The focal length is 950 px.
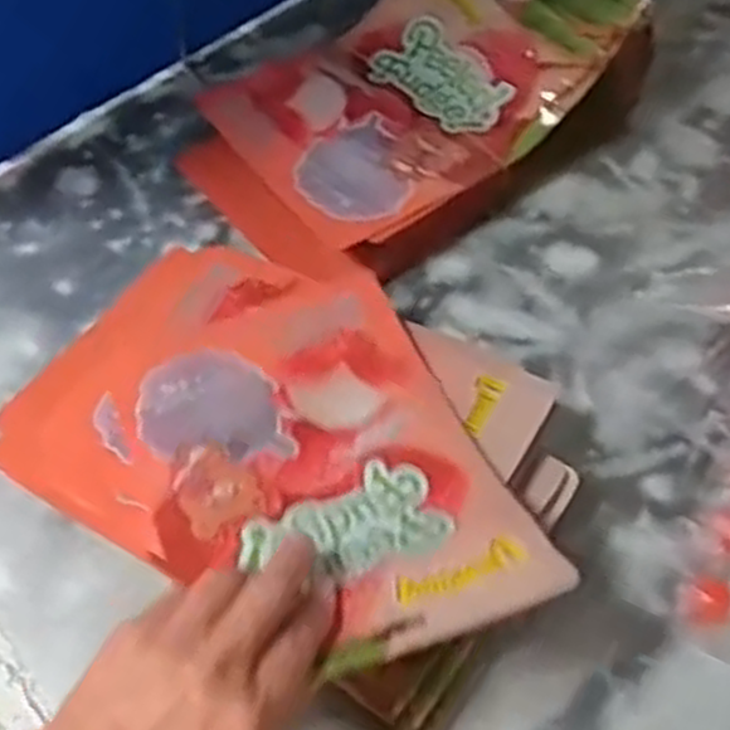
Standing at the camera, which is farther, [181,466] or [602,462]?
[602,462]

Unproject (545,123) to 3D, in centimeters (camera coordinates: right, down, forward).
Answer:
(10.9, -14.6, 58.8)

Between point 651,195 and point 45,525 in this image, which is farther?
point 651,195

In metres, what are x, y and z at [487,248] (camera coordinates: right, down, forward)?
(0.075, -0.072, 0.594)

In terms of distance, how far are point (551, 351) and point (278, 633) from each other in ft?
0.84

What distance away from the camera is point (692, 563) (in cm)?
48.4

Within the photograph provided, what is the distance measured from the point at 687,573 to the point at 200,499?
0.24 m

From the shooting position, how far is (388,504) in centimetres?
45.1

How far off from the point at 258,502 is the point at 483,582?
114 mm

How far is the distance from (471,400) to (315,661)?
170 millimetres

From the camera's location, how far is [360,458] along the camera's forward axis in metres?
0.47

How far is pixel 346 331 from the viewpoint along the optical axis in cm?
51.2

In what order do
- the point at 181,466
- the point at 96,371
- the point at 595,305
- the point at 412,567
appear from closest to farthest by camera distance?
the point at 412,567 < the point at 181,466 < the point at 96,371 < the point at 595,305

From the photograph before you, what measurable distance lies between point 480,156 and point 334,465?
233mm

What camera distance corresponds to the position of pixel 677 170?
63.4 centimetres

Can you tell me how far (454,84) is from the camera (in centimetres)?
61.7

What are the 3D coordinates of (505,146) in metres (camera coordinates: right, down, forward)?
(0.086, -0.135, 0.597)

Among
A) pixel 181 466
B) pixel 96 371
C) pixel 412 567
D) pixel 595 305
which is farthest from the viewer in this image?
pixel 595 305

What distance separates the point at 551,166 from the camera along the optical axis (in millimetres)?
625

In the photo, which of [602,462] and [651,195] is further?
[651,195]

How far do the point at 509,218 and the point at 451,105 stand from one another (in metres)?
0.08

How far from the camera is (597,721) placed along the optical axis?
1.470ft

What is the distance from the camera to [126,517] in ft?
1.53
